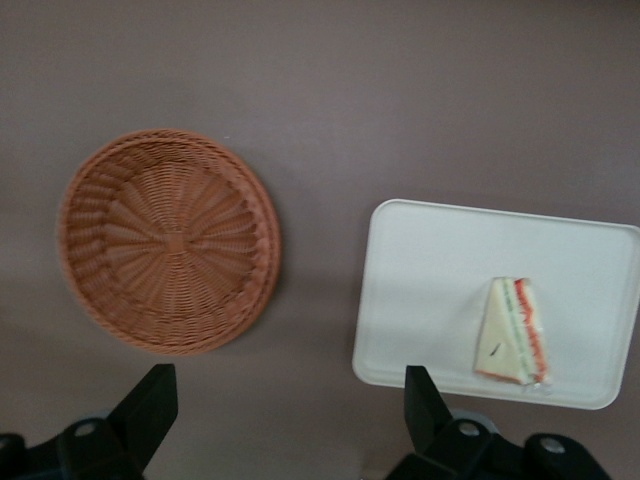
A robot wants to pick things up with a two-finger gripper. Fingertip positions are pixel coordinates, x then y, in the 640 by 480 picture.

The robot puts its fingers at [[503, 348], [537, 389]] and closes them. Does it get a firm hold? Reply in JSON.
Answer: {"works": false, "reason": "slips"}

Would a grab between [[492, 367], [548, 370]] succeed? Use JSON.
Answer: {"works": true}

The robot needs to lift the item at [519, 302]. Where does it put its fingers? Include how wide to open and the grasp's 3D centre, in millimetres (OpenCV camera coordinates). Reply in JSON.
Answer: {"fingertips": [[493, 376], [553, 353]], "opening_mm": 87, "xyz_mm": [279, 167, 536]}

